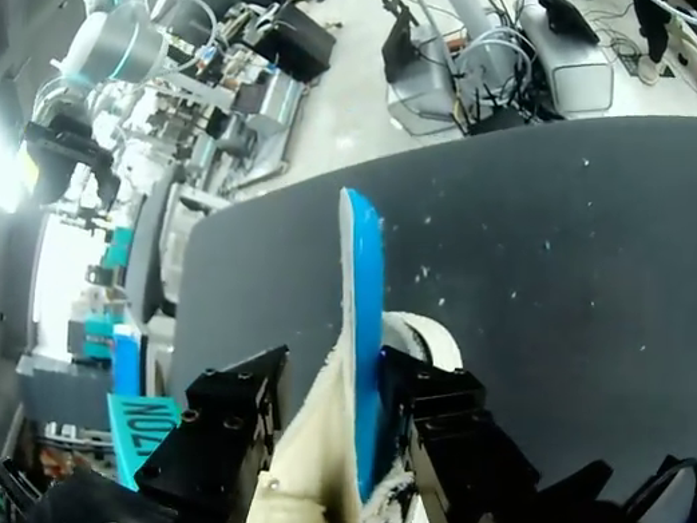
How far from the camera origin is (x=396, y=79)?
32.34 inches

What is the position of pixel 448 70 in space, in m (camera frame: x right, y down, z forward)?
(0.343, -0.626, 0.738)

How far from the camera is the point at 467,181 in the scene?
185 millimetres

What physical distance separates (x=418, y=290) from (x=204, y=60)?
2417 millimetres

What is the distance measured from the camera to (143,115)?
8.137ft

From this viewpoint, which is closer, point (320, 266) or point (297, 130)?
point (320, 266)

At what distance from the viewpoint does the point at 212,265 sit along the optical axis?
0.440m

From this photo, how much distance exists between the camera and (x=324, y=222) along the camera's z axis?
275mm

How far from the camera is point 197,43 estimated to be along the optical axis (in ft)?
4.633

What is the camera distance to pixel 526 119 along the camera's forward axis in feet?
2.286

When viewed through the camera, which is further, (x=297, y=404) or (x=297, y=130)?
(x=297, y=130)

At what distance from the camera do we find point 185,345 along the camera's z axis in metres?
0.471

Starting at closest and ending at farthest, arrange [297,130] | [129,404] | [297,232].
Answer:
[297,232] < [129,404] < [297,130]

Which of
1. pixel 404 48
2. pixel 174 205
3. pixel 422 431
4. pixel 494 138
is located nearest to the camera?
pixel 422 431

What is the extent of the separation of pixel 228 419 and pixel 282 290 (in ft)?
0.753

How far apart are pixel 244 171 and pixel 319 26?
4.422ft

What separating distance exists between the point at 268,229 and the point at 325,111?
1550 millimetres

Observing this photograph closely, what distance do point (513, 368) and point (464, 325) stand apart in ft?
0.142

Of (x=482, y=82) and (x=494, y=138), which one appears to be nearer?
(x=494, y=138)

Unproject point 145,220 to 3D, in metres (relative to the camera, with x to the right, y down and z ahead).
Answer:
(-1.218, -0.238, 1.368)

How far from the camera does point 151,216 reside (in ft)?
3.879

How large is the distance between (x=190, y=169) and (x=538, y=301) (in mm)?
3307

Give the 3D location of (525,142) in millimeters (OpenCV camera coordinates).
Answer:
(125, -81, 158)
